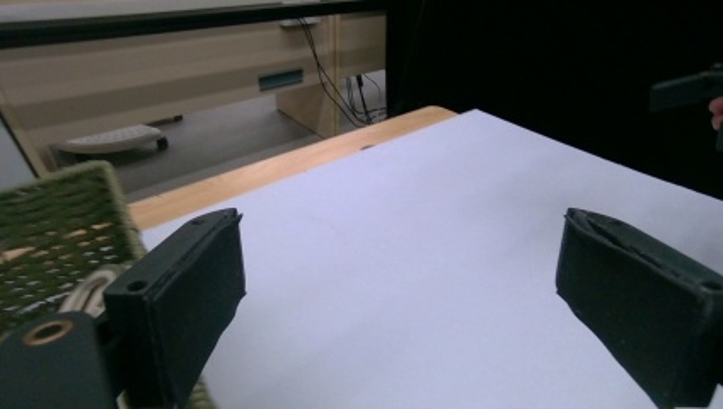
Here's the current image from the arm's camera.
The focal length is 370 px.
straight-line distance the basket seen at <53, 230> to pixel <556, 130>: 106cm
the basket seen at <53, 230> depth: 29cm
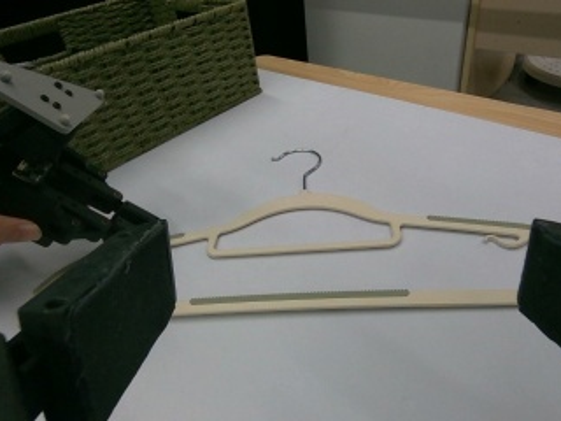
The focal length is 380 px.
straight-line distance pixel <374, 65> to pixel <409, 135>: 133cm
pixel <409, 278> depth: 26cm
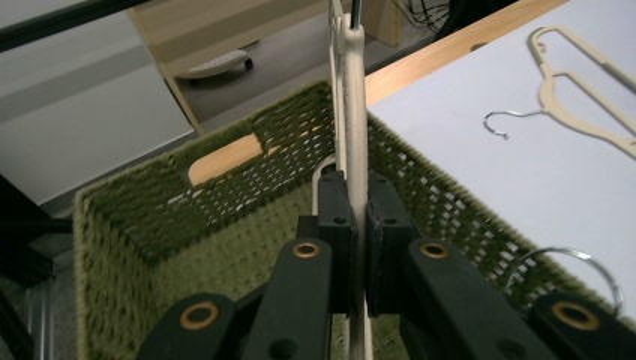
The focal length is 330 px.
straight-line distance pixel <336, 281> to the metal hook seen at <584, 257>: 27cm
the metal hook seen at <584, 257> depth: 25cm
